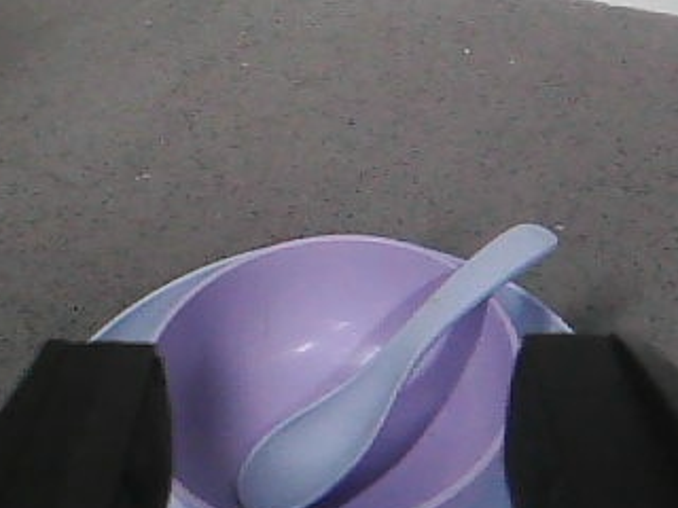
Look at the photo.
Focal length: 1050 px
Estimate depth: the short pale blue-grey plastic spoon near x=393, y=367. Report lengths in inches. Use a full sentence.

The short pale blue-grey plastic spoon near x=393, y=367 is at a depth of 15.4 inches.

Is the spot at x=581, y=449 in front of the small round lavender-purple plastic bowl near x=276, y=339, as seen from the camera?

Yep.

How far is the spot at x=92, y=9 from where the picture was taken? Report lengths in inches. Use a full sentence.

The estimated depth of the spot at x=92, y=9 from the camera is 28.5 inches.

Next: the spot at x=611, y=456 or the spot at x=407, y=250, which is closer to the camera? Use a full sentence.

In this photo, of the spot at x=611, y=456 and the spot at x=407, y=250, the one closer to the camera is the spot at x=611, y=456.

From this vantage point, how far off is the spot at x=331, y=45? Report lengths in inches. Use a full sentence.

From where the picture was taken, the spot at x=331, y=45 is about 25.6 inches away.

what is distance of the spot at x=236, y=439 to the camera
Report lengths in inches. Use a full sentence.

The spot at x=236, y=439 is at a depth of 16.2 inches.

is the camera less than 9 inches away from the spot at x=488, y=403

Nope.

What's the length of the vector from the small round lavender-purple plastic bowl near x=276, y=339 to the short pale blue-grey plastic spoon near x=393, y=367? Report lengths in inches. Use a full sentence.

The estimated distance from the short pale blue-grey plastic spoon near x=393, y=367 to the small round lavender-purple plastic bowl near x=276, y=339 is 2.3 inches.

